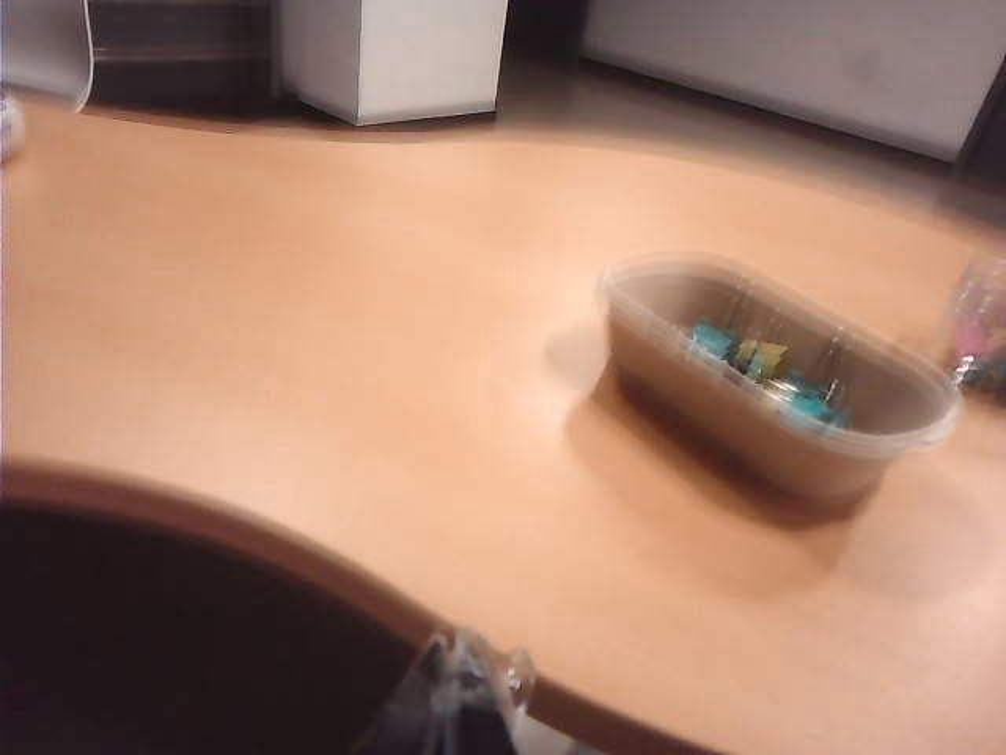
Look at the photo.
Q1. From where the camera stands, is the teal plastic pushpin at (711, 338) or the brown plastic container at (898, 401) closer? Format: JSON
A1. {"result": "brown plastic container"}

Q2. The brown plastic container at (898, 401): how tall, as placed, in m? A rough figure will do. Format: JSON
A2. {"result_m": 0.05}

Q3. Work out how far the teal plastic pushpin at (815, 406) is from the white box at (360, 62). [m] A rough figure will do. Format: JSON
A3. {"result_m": 3.11}

